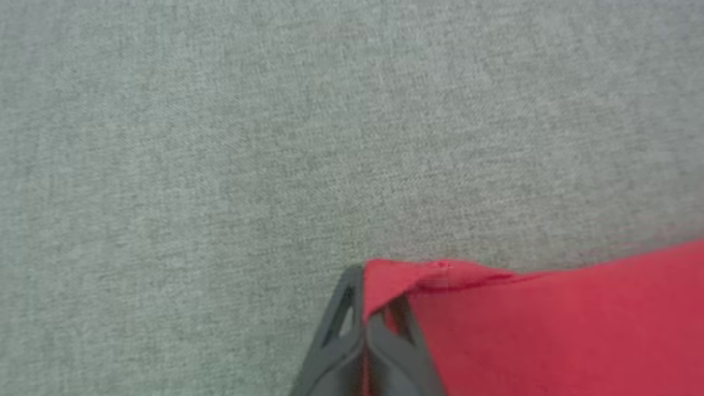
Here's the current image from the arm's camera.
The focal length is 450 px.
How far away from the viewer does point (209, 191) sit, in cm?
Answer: Estimated at 12.7 centimeters.
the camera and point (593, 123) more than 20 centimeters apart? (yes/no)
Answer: No
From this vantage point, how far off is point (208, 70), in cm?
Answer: Its depth is about 14.4 centimeters.
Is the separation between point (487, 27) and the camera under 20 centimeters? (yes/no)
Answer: Yes
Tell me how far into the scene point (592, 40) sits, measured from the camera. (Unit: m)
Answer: Its depth is about 0.136 meters.
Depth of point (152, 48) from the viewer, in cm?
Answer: I'd estimate 15.1 centimeters.
